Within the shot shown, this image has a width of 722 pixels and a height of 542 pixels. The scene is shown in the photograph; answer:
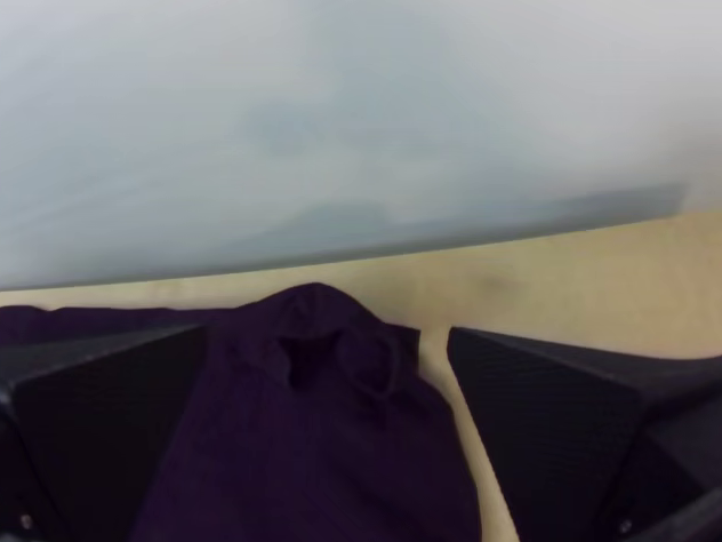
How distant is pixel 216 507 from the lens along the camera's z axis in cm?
24.3

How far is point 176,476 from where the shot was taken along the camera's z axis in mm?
259

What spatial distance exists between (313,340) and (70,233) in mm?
304

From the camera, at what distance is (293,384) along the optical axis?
0.919 ft

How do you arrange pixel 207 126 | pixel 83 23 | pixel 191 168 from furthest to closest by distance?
pixel 191 168 → pixel 207 126 → pixel 83 23

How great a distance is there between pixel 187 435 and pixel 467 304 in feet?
0.809

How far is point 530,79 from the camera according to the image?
0.800 ft

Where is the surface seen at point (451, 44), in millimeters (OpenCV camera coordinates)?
(62, -146, 220)

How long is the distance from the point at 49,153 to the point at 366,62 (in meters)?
0.283

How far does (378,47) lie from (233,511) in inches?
13.34

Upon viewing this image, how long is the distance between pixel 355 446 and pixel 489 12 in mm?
299

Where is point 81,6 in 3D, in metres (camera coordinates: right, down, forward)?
(-0.175, -0.165, 0.157)

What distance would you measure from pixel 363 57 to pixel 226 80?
94 millimetres

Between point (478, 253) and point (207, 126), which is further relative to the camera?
point (478, 253)

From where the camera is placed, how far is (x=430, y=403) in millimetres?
261

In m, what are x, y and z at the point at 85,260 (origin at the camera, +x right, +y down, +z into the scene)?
(-0.328, -0.006, 0.385)

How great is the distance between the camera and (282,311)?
303mm

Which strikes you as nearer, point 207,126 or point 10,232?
point 207,126

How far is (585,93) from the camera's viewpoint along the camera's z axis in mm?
253

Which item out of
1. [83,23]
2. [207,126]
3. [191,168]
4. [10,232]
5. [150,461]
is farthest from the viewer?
[10,232]

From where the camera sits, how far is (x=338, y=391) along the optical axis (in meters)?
0.273

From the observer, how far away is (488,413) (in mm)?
88

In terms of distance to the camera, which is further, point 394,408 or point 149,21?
point 394,408
